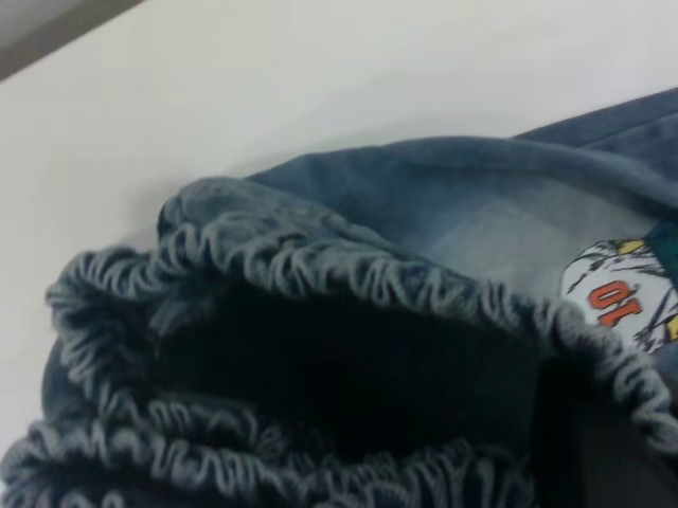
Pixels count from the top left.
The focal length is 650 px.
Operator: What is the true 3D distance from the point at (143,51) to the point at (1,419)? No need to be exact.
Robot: 16 cm
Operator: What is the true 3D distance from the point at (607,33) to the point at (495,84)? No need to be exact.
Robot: 7 cm
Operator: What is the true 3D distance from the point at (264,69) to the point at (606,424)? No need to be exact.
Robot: 23 cm
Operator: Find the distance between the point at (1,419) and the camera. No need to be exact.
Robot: 26 cm
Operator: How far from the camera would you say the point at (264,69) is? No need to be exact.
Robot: 29 cm
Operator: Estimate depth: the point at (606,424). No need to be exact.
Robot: 10 cm
